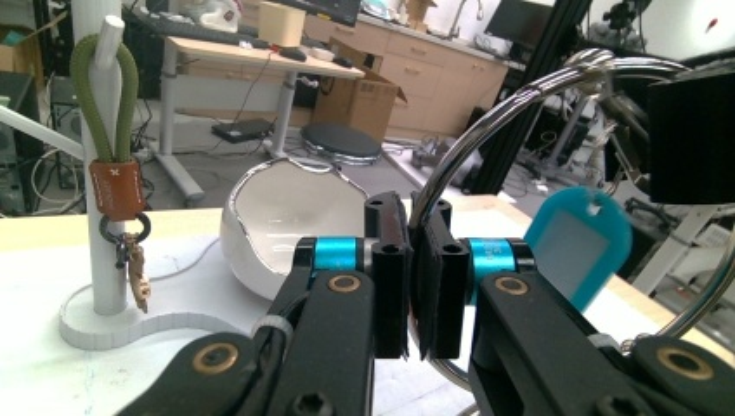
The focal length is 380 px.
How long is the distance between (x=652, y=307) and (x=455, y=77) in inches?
114.49

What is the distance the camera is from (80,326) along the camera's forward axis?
254 mm

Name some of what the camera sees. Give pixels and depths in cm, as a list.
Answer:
- white peg stand (104, 312): 26.6 cm
- white bowl (286, 215): 36.8 cm

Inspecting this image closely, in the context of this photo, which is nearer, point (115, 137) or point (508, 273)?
point (508, 273)

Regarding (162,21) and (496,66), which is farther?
(496,66)

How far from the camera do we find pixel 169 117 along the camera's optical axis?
162.1 cm

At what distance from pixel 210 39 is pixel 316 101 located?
4.150ft

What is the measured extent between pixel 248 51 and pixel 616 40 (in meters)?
1.255

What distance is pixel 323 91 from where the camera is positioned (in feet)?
8.169

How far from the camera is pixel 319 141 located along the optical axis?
52.08 inches

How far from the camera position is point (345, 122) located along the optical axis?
229.1cm

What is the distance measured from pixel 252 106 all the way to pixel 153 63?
86.4cm

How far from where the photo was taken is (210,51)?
1227 mm

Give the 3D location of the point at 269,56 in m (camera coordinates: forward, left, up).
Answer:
(1.397, 0.366, 0.564)

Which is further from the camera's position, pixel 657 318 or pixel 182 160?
pixel 182 160

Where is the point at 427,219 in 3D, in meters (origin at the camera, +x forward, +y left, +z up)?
(0.099, -0.016, -0.003)

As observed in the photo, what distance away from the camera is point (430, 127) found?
3298 millimetres

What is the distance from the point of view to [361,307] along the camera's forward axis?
6.5 cm
